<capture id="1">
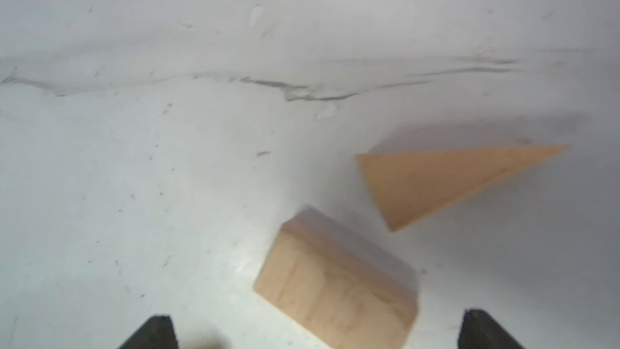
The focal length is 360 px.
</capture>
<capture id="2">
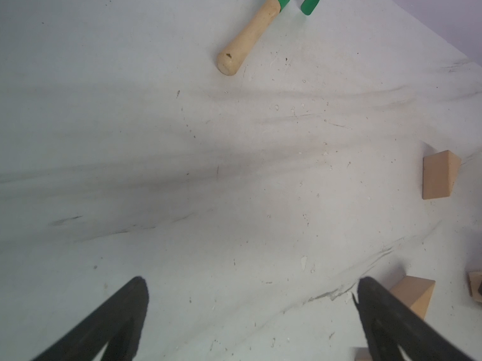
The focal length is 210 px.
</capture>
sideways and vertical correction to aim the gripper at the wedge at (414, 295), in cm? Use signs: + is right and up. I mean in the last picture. +15.2, -10.5
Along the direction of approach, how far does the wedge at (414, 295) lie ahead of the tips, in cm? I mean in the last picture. 6.8
